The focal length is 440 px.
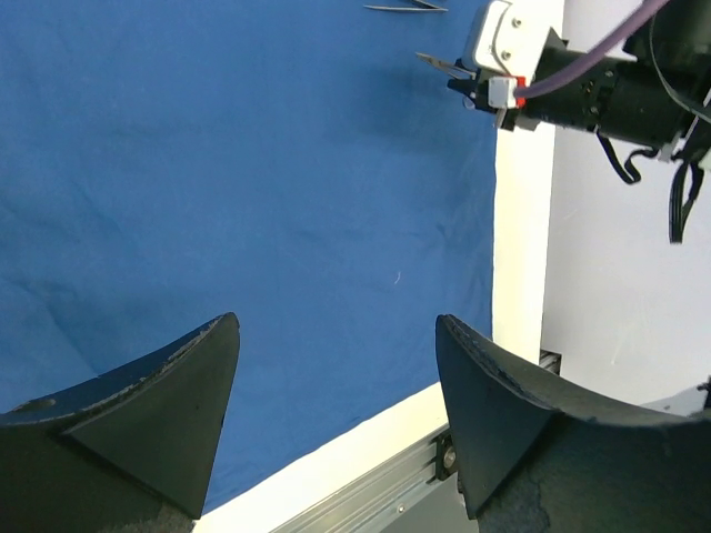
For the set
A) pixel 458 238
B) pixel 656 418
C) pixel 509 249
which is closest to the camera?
pixel 656 418

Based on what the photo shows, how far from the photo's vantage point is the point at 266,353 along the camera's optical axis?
0.37 m

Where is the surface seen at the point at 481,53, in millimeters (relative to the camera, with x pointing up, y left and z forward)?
(142, -84, 283)

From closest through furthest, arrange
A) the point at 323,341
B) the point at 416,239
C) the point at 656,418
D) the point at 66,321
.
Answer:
the point at 656,418 → the point at 66,321 → the point at 323,341 → the point at 416,239

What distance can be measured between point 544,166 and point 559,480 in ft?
2.47

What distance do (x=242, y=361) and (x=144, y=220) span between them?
0.14 meters

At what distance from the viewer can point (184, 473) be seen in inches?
3.97

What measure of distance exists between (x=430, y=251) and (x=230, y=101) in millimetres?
287

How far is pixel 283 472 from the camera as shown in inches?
16.00

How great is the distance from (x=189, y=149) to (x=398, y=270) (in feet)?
0.84

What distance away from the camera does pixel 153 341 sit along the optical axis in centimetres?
30.4

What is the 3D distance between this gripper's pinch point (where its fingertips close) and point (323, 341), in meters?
0.27

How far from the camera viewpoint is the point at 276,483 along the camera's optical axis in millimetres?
401

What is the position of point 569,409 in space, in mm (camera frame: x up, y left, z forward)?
(-22, -35, 70)

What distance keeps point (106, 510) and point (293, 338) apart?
322 mm

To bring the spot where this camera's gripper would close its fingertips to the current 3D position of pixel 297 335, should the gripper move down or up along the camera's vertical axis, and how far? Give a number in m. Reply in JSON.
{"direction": "down", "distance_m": 0.041}

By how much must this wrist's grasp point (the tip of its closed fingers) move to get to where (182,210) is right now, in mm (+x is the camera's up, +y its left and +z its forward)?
(60, 116, 159)

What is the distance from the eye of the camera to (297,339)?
394 millimetres

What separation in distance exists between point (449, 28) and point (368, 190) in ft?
0.75

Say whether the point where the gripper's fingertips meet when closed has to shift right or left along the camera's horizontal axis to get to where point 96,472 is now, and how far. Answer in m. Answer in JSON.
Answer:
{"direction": "left", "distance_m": 0.035}

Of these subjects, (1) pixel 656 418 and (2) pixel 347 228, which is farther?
(2) pixel 347 228

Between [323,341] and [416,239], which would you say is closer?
[323,341]

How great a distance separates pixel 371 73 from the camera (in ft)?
1.39

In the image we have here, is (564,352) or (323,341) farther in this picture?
(564,352)

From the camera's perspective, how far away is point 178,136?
0.982ft

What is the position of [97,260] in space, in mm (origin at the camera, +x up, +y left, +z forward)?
(7, 161, 273)

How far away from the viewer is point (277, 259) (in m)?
0.37
